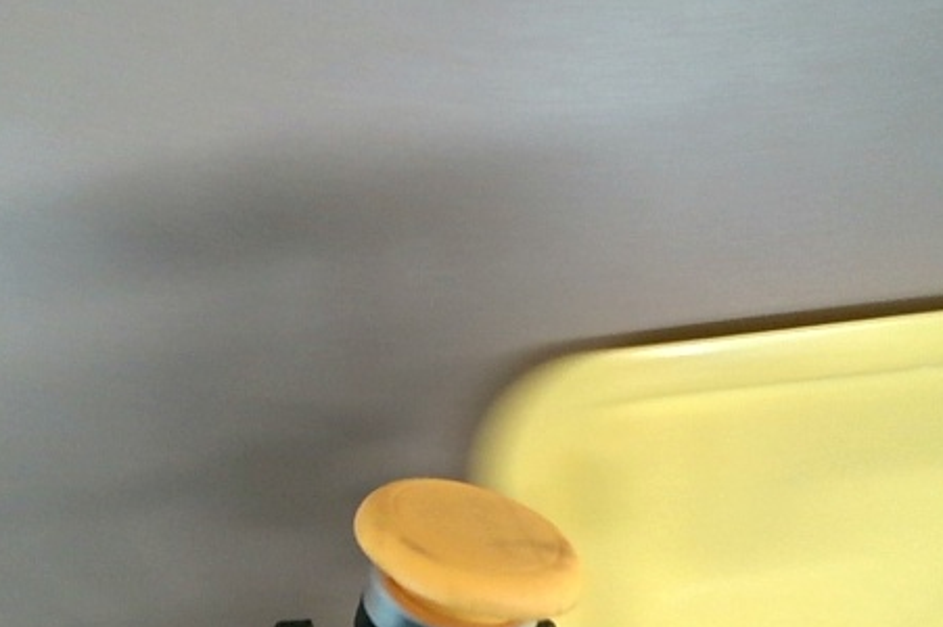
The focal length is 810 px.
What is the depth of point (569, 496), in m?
0.252
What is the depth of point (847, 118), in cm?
21.8
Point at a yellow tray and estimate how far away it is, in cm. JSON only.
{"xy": [849, 531], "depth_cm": 25.2}
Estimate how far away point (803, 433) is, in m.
0.243
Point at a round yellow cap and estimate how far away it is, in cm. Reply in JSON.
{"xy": [477, 556], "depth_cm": 13.1}
